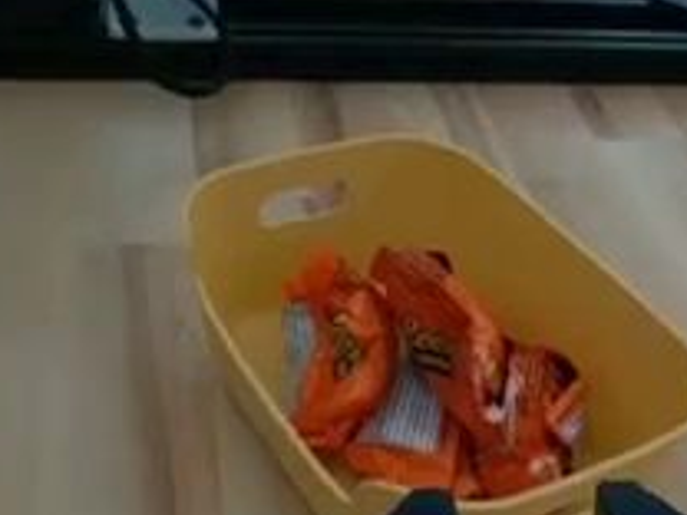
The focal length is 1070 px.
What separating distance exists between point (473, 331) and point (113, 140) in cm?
22.6

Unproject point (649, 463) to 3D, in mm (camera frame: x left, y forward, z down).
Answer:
(-77, 264, 52)

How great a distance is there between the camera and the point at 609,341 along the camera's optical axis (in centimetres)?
31.1

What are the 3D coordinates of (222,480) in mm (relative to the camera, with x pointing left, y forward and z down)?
(35, 315, 66)

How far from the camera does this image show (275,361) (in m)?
0.356

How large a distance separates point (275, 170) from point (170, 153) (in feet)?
0.425

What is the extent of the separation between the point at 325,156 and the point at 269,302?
5.3 centimetres

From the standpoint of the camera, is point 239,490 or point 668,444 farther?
point 239,490

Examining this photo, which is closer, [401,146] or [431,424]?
[431,424]

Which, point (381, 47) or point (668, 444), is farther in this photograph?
point (381, 47)

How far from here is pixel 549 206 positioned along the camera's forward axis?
454mm

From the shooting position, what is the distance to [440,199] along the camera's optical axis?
36.5 cm

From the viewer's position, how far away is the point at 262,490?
0.313 m

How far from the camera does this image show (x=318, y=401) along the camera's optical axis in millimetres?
315

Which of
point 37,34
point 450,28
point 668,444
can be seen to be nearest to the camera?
point 668,444

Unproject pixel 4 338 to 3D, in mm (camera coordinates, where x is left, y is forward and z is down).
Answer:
(111, 359, 27)

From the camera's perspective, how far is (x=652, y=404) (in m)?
0.295

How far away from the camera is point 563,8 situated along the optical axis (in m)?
0.595

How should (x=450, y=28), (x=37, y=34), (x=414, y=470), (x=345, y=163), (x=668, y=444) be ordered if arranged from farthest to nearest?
(x=450, y=28) → (x=37, y=34) → (x=345, y=163) → (x=414, y=470) → (x=668, y=444)

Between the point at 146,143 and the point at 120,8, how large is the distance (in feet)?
0.274

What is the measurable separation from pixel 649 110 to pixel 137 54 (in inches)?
9.78

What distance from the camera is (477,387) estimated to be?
297 mm

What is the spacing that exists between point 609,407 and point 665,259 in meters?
0.134
